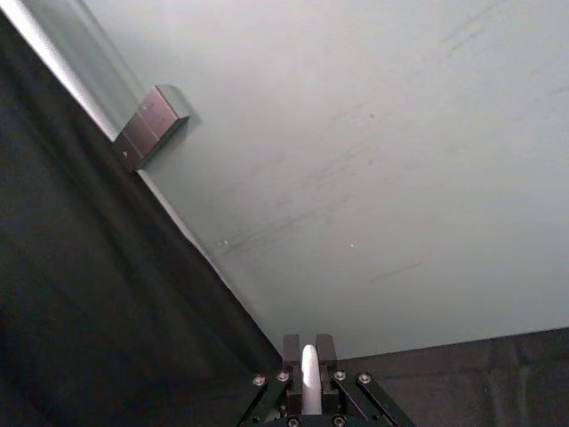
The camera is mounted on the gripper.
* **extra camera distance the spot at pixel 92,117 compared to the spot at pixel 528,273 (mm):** 311
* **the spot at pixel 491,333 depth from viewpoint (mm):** 703
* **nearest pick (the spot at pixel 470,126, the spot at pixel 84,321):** spot at pixel 470,126
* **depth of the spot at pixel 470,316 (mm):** 708
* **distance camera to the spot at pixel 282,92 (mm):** 682
